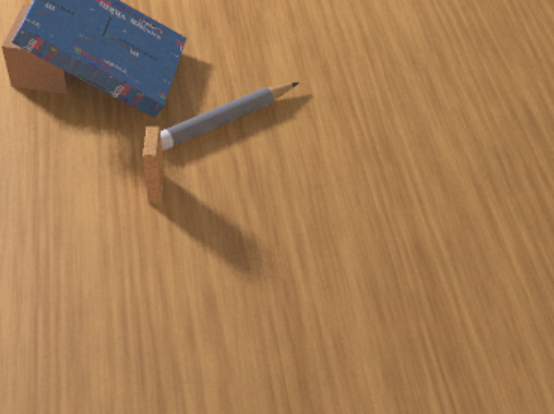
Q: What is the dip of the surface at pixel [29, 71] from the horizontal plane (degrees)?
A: ~90 degrees.
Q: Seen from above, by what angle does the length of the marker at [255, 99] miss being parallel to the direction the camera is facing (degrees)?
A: ~55 degrees.
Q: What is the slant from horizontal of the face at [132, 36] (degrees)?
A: ~30 degrees.
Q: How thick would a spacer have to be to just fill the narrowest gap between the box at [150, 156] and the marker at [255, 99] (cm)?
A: ~1.8 cm.
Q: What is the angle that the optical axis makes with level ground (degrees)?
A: ~51 degrees.
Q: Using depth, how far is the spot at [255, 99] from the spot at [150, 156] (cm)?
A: ~12.0 cm.
